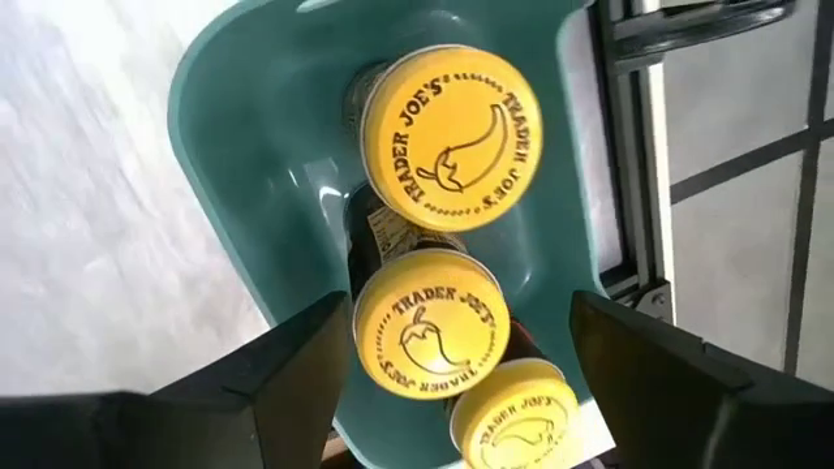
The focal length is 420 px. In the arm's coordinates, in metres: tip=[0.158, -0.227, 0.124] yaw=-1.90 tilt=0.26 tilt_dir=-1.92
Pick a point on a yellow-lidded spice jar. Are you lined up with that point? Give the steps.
Yellow-lidded spice jar: pixel (430, 306)
Going straight down, the gripper lands at: (446, 282)
Offset right in the picture: about -0.005 m
Offset up in the picture: about -0.007 m
Picture right, in the arm's axes = (cos(yaw), sin(yaw)) = (cos(-1.90), sin(-1.90)) = (-0.323, -0.946)
Picture up, in the arm's axes = (-sin(yaw), cos(yaw)) = (0.946, -0.323)
Move = offset right * picture right + offset up * picture up = -0.005 * (-0.323, -0.946) + (-0.007) * (0.946, -0.323) = (-0.005, 0.007) m
Goal = tip + move = (0.158, -0.227) + (-0.005, 0.007) = (0.153, -0.220) m
Length of the move = sqrt((-0.005)^2 + 0.007^2) = 0.009 m
Lined up (within 0.02 m)? 0.009 < 0.02, so yes
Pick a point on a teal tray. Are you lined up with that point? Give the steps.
Teal tray: pixel (265, 143)
Going straight down, the gripper lands at: (446, 282)
Offset right in the picture: about -0.054 m
Offset up in the picture: about 0.026 m
Picture right, in the arm's axes = (cos(yaw), sin(yaw)) = (cos(-1.90), sin(-1.90)) = (-0.323, -0.946)
Picture up, in the arm's axes = (-sin(yaw), cos(yaw)) = (0.946, -0.323)
Move = offset right * picture right + offset up * picture up = -0.054 * (-0.323, -0.946) + 0.026 * (0.946, -0.323) = (0.042, 0.043) m
Goal = tip + move = (0.158, -0.227) + (0.042, 0.043) = (0.200, -0.184) m
Length of the move = sqrt(0.042^2 + 0.043^2) = 0.060 m
Lined up (within 0.02 m)? 0.060 >= 0.02, so no
